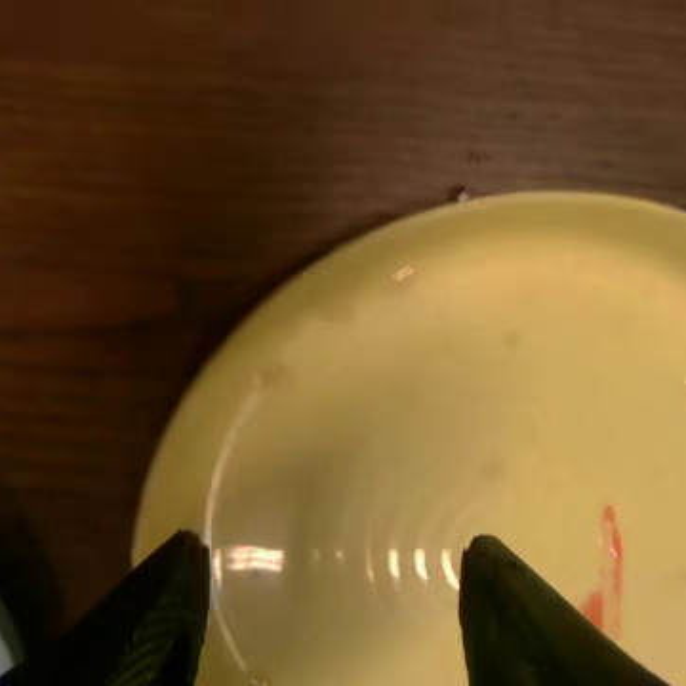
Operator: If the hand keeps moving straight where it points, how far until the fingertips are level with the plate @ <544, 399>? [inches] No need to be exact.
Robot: 3 in forward.
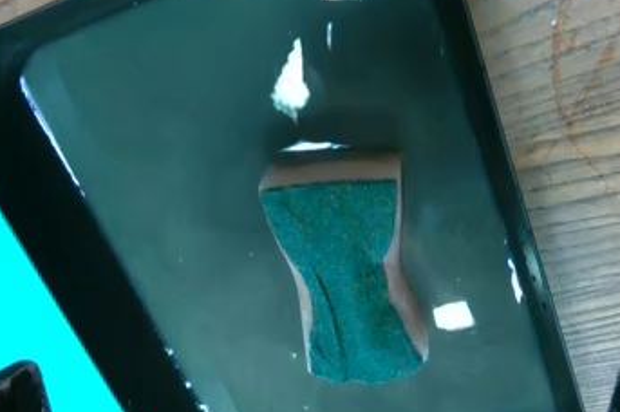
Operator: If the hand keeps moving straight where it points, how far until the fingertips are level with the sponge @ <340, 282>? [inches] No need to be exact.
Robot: 5 in forward.
